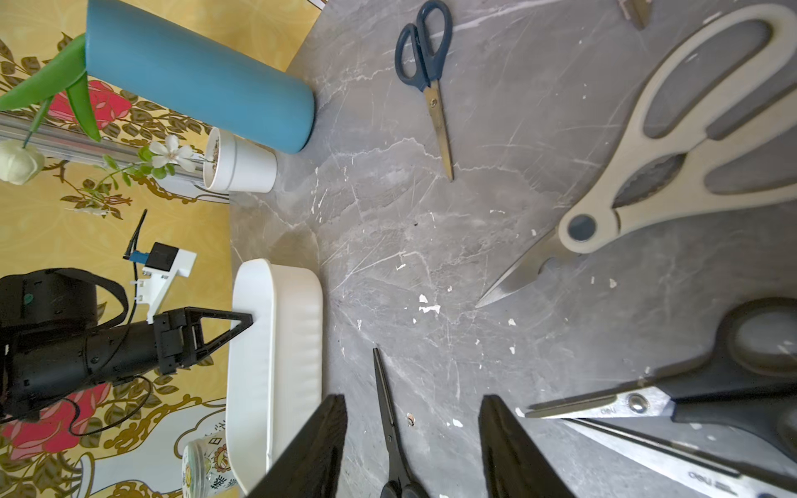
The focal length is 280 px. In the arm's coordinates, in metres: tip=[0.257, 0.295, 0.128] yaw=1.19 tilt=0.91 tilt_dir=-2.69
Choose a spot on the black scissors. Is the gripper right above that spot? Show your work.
Black scissors: pixel (737, 391)
Going straight down, the gripper lands at: (538, 348)
Error right in the image ≈ 0.086 m
Error up in the image ≈ -0.005 m
Image right, in the arm's axes = (cos(yaw), sin(yaw)) = (cos(1.19), sin(1.19)) = (0.372, 0.928)
Image up, in the arm's axes = (-sin(yaw), cos(yaw)) = (-0.928, 0.372)
Move = error right × image right + error up × image up = 0.086 × (0.372, 0.928) + (-0.005) × (-0.928, 0.372) = (0.037, 0.078) m
Target = tip + move = (0.257, 0.295) + (0.037, 0.078) = (0.294, 0.373) m
Distance to move = √(0.037² + 0.078²) = 0.086 m
Lined up (within 0.02 m)? 0.086 ≥ 0.02, so no
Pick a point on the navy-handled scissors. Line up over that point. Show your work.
Navy-handled scissors: pixel (424, 80)
Going straight down, the gripper lands at: (538, 348)
Error right in the image ≈ -0.089 m
Error up in the image ≈ 0.211 m
Image right, in the arm's axes = (cos(yaw), sin(yaw)) = (cos(1.19), sin(1.19)) = (0.372, 0.928)
Image up, in the arm's axes = (-sin(yaw), cos(yaw)) = (-0.928, 0.372)
Move = error right × image right + error up × image up = -0.089 × (0.372, 0.928) + 0.211 × (-0.928, 0.372) = (-0.229, -0.004) m
Target = tip + move = (0.257, 0.295) + (-0.229, -0.004) = (0.028, 0.291) m
Distance to move = √((-0.229)² + (-0.004)²) = 0.229 m
Lined up to begin with (within 0.02 m)? 0.229 ≥ 0.02, so no
